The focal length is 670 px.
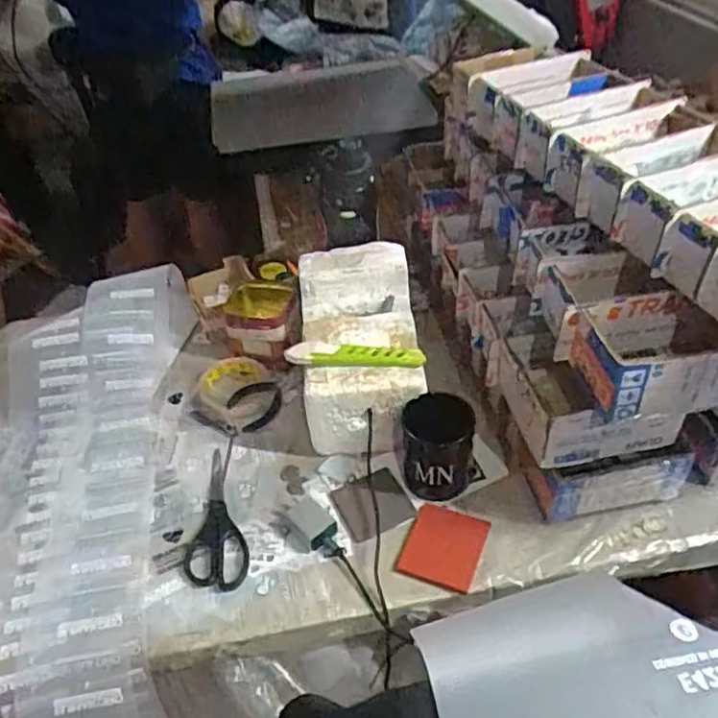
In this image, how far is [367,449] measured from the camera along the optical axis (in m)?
0.822

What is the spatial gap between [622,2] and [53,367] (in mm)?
1402

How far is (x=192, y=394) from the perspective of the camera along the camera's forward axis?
3.052 feet

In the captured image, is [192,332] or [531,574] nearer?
[531,574]

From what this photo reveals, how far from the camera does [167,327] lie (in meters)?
0.984

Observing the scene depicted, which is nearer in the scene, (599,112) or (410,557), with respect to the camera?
(410,557)

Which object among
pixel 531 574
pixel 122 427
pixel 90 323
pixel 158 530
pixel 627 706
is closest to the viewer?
pixel 627 706

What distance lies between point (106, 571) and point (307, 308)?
1.289ft

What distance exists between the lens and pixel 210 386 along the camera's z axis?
938 millimetres

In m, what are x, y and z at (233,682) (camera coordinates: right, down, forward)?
(-0.129, 0.335, 0.694)

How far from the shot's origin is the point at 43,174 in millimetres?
2512

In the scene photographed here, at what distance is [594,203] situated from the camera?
731mm

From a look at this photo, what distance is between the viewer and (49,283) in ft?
8.282

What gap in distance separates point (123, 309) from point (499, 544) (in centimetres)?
64.2

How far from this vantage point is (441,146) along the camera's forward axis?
3.397 feet

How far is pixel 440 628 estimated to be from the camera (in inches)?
23.48

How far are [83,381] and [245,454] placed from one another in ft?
0.917

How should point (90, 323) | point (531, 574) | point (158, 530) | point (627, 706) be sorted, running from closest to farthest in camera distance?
point (627, 706) < point (531, 574) < point (158, 530) < point (90, 323)

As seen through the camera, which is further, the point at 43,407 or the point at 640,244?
the point at 43,407

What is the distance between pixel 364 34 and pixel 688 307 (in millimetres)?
2075

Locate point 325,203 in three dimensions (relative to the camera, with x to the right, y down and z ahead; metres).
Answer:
(-0.045, -0.211, 0.907)

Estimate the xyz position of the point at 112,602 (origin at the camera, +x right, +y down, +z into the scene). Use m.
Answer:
(-0.255, 0.252, 0.696)

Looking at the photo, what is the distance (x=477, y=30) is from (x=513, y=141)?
1.002m
